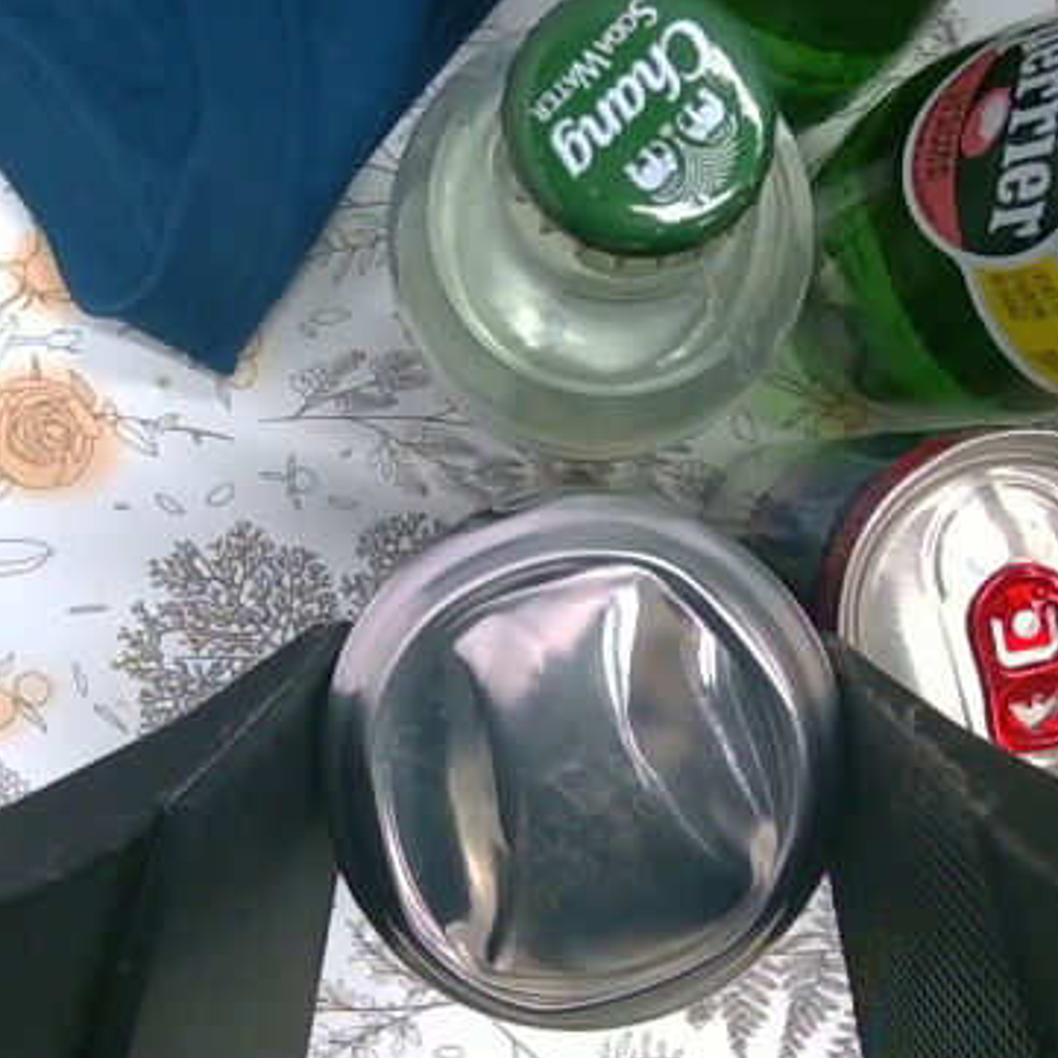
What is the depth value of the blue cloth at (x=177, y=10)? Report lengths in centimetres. 25 centimetres
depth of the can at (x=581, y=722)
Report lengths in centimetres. 12 centimetres
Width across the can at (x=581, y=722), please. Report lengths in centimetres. 5 centimetres
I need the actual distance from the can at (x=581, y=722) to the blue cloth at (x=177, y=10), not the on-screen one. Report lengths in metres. 0.21 metres
